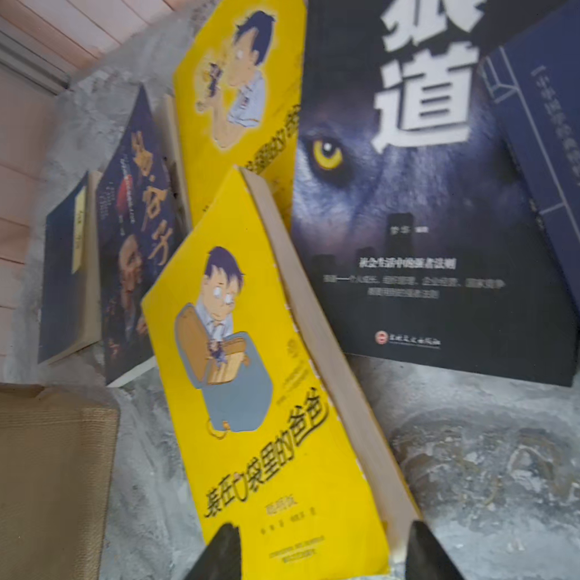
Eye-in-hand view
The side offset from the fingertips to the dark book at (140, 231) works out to 17.2 cm to the left.
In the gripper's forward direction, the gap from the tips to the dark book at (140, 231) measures 28.0 cm.
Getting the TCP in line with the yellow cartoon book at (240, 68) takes 6.8 cm to the left and 12.7 cm up.
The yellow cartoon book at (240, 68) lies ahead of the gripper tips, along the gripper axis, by 27.6 cm.
